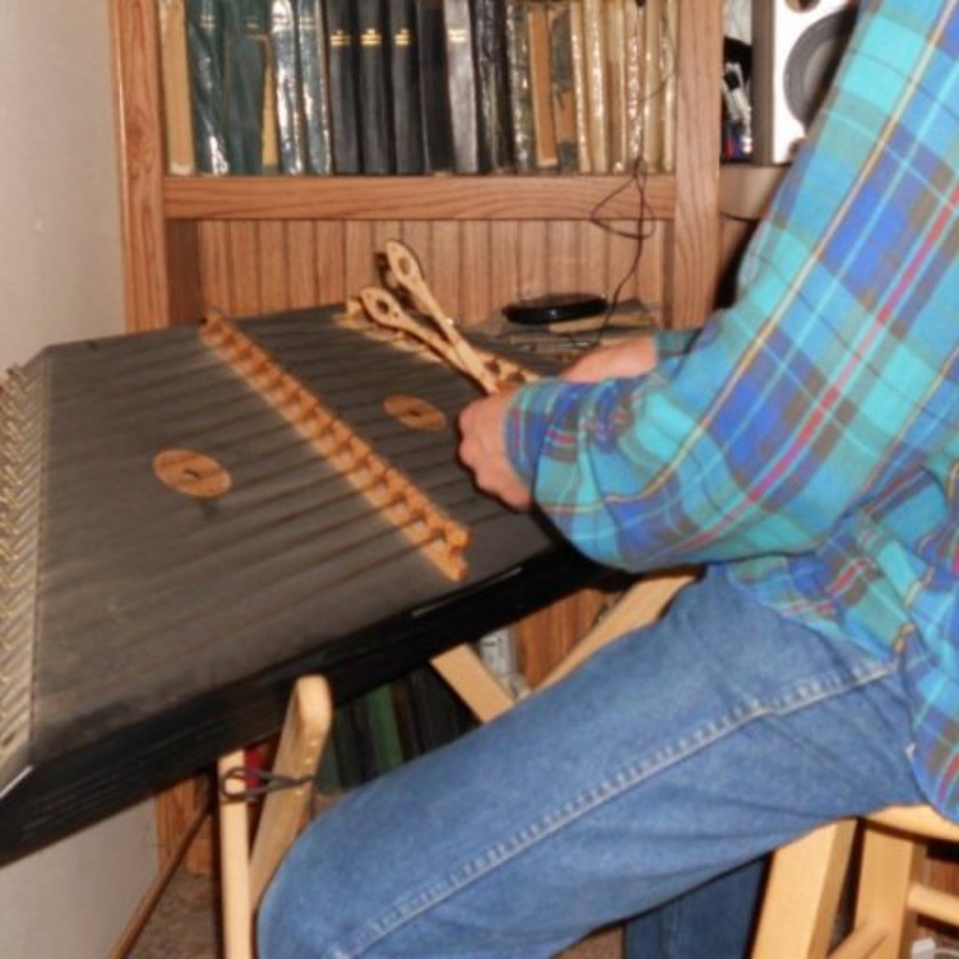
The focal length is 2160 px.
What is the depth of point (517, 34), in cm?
307.2
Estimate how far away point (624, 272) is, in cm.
336.0
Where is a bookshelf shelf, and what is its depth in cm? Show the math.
Location: (418, 197)
Endpoints: (163, 197), (673, 197)
Apparent size = 673 - 163 = 510 px
Real size: about 71.2 cm
Depth = focal length * real size / apparent size = 2160 * 71.2 / 510 = 301.6 cm
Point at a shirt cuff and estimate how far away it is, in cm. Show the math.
Location: (536, 420)
Endpoints: (512, 465), (559, 381)
Apparent size = sqrt((559 - 512)^2 + (465 - 381)^2) = 96 px
Real size: about 9.5 cm
Depth = focal length * real size / apparent size = 2160 * 9.5 / 96 = 213.8 cm
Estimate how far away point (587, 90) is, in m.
3.098
